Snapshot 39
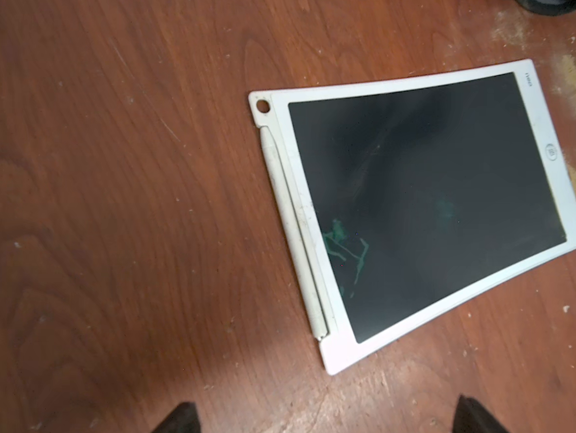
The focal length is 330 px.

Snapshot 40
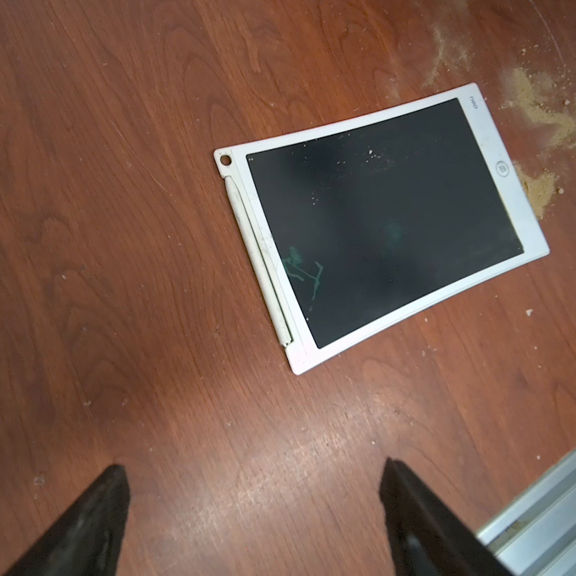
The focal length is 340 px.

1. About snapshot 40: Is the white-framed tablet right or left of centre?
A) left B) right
B
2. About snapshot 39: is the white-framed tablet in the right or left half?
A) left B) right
B
